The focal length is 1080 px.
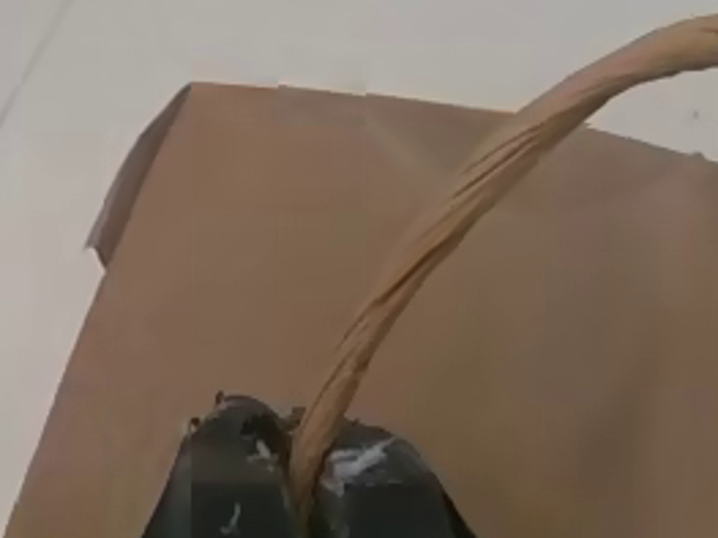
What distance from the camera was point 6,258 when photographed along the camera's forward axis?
34.6 cm

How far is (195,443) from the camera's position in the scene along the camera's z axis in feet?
0.266

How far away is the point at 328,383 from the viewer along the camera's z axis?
83mm

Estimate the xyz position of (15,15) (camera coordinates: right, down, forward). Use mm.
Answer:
(-151, -113, 467)

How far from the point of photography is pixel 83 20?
447 millimetres

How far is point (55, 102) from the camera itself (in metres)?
0.406

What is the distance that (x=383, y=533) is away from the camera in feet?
0.233

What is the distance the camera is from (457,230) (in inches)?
3.33

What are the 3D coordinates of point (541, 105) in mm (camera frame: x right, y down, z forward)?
(13, -12, 82)

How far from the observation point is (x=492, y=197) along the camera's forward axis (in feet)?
0.276

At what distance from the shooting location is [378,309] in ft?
0.282
